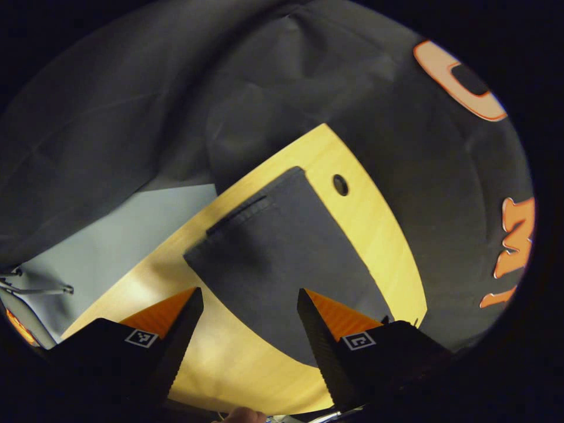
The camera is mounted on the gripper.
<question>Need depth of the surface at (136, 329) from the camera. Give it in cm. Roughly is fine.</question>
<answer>approx. 6 cm</answer>
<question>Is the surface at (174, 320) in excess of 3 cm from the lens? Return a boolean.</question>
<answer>true</answer>
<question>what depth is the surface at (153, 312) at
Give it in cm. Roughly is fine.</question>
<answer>approx. 8 cm</answer>
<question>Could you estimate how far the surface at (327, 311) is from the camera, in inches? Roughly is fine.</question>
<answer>approx. 4 in</answer>
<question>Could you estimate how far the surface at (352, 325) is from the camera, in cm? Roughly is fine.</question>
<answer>approx. 9 cm</answer>
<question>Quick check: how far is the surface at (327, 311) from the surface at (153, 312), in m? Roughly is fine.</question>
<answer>approx. 0.11 m</answer>
